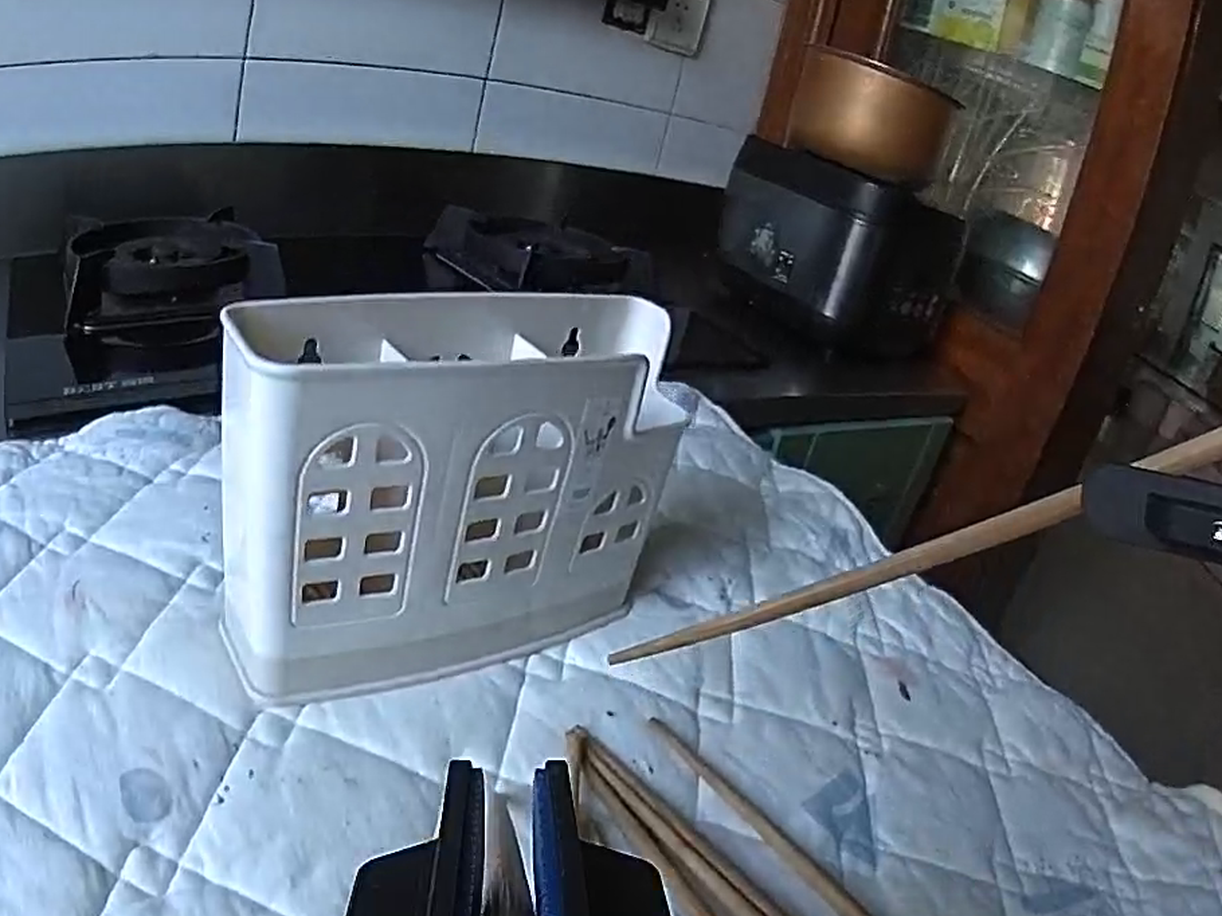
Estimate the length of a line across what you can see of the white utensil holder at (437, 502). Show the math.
Real span ≈ 15.8 cm
Edge pixels: (451, 294), (455, 674)
Apparent span = √((455 - 451)² + (674 - 294)²) = 380 px
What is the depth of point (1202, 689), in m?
2.082
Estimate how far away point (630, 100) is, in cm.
108.2
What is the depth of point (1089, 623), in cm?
225.5
